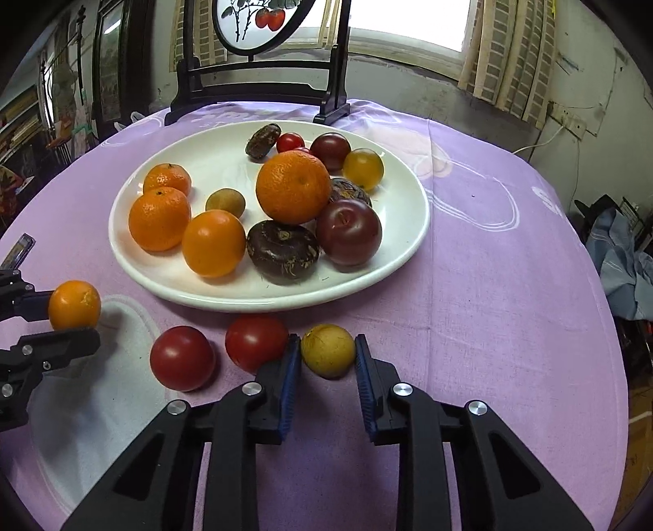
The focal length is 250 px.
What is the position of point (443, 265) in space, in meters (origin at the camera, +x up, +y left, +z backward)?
(0.009, -0.084, -0.170)

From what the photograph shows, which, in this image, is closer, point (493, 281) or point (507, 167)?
point (493, 281)

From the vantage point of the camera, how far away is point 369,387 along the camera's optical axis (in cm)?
8.4

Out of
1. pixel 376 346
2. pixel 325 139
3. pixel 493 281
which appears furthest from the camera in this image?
pixel 325 139

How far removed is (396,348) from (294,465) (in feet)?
0.263

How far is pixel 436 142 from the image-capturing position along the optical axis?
0.318 metres

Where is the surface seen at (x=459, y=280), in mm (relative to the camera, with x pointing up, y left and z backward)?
(-1, -94, -162)

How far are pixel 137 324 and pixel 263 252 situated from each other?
9.3 cm

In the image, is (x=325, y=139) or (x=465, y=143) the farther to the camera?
(x=465, y=143)

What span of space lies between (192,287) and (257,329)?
0.186 ft

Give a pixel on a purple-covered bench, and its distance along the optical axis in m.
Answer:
[490,286], 0.160 m

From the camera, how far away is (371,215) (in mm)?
133

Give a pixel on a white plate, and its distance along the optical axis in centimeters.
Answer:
[411,242], 14.4 centimeters

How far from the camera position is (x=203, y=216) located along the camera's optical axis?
12.2cm

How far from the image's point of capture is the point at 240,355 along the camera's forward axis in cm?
10.2

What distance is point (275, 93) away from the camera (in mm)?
355

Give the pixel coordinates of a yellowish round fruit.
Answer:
(327,351)

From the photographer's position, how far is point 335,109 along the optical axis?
35.1cm

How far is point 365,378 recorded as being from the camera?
89 millimetres

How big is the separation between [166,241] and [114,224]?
0.047 metres
